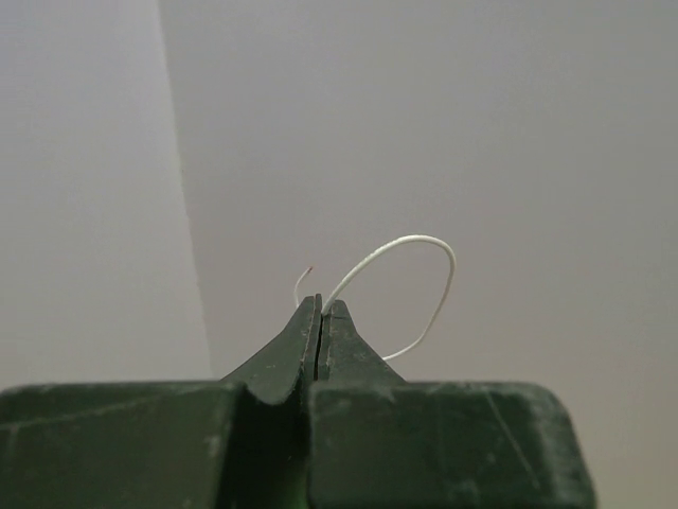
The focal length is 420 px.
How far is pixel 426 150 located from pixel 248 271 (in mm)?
257

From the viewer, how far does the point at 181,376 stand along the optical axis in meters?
0.534

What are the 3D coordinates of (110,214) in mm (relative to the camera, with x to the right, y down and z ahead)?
(-217, -43, 386)

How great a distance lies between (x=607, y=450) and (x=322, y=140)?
488 mm

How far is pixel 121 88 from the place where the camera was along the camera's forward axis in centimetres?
37.9

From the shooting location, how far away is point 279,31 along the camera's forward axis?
1.288 ft

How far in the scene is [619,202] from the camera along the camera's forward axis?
0.382m

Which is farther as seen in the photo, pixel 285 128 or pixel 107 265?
pixel 285 128

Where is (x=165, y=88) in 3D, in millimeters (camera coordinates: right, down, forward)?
(-185, -181, 432)

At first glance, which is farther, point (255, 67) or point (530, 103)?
point (255, 67)

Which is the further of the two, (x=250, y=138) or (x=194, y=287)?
(x=194, y=287)

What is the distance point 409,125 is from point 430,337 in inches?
9.45

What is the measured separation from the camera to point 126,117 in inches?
15.27

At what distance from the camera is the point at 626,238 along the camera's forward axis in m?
0.391

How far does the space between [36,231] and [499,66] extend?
0.416 m

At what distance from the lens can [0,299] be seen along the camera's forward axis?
0.311m

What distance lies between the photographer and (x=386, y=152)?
0.421 metres
